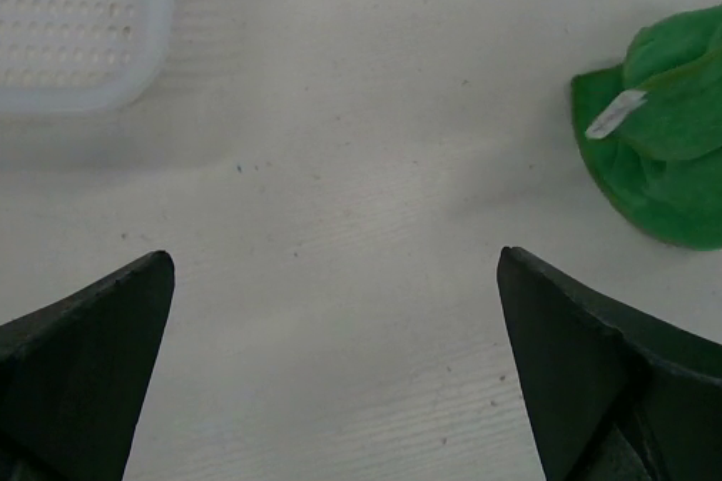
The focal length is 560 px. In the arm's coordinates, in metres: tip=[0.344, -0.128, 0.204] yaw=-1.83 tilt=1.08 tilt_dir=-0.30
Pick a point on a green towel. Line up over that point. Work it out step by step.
Green towel: at (705, 113)
Where the gripper would land: (320, 281)
Offset right in the picture ≈ 0.170 m
Offset up in the picture ≈ 0.071 m
Picture right, in the arm's axes = (cos(yaw), sin(yaw)) = (cos(-1.83), sin(-1.83)) = (-0.256, -0.967)
Picture up, in the arm's axes = (-sin(yaw), cos(yaw)) = (0.967, -0.256)
Move = offset right * picture right + offset up * picture up = 0.170 * (-0.256, -0.967) + 0.071 * (0.967, -0.256) = (0.025, -0.183) m
Goal = tip + move = (0.344, -0.128) + (0.025, -0.183) = (0.369, -0.311) m
Distance to move = sqrt(0.025^2 + (-0.183)^2) = 0.185 m
Lined up to begin with (within 0.02 m)? 0.185 >= 0.02, so no
